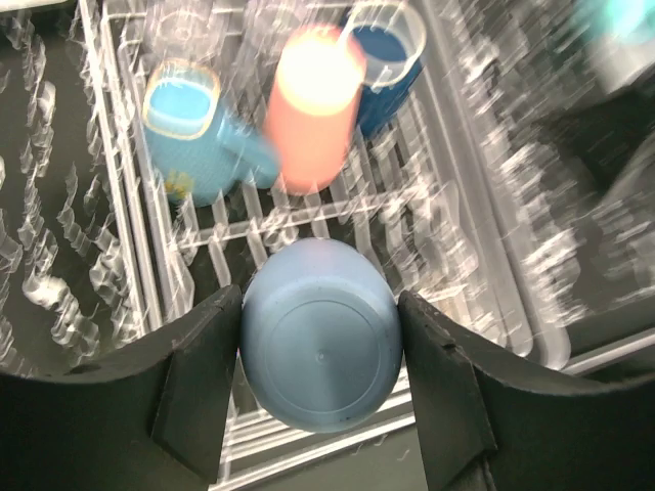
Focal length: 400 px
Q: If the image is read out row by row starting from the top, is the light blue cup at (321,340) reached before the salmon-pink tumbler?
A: no
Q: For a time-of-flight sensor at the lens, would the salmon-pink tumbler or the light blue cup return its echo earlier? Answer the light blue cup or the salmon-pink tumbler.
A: the light blue cup
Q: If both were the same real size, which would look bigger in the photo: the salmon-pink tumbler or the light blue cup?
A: the light blue cup
